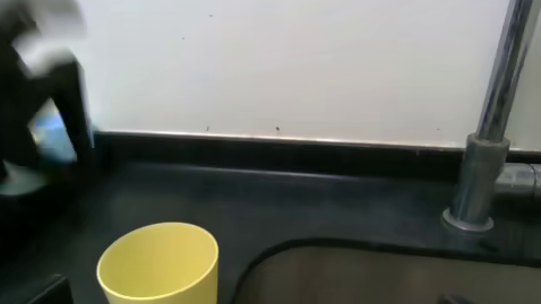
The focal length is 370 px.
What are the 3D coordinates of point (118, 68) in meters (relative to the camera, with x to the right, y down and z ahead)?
(-0.214, -0.117, 0.515)

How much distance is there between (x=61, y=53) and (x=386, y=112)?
17.90 inches

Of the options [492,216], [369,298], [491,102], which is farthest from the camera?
[492,216]

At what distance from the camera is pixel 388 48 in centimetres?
45.0

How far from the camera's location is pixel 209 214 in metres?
0.42

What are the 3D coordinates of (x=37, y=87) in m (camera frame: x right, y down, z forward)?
(-0.123, -0.034, 0.191)

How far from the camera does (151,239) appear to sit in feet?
0.87

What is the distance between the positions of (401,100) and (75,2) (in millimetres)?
441

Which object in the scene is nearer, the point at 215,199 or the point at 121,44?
the point at 215,199

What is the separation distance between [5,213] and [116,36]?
0.27 meters

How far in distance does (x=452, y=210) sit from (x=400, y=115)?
137 mm

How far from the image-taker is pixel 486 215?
0.38m

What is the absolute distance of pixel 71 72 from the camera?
214 mm

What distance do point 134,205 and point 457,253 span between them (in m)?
0.35

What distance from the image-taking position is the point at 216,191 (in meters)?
0.46

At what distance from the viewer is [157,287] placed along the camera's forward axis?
0.27m

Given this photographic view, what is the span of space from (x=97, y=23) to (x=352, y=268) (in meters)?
0.44

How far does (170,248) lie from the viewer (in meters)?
0.27

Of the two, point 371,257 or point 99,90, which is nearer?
point 371,257

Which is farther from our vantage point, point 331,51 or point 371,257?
point 331,51

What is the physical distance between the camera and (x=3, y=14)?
0.20 m

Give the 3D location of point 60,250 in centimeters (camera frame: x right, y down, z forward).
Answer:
(-21.5, 10.1, 36.2)

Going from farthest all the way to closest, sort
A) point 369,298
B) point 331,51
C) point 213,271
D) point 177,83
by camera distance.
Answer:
point 177,83
point 331,51
point 369,298
point 213,271
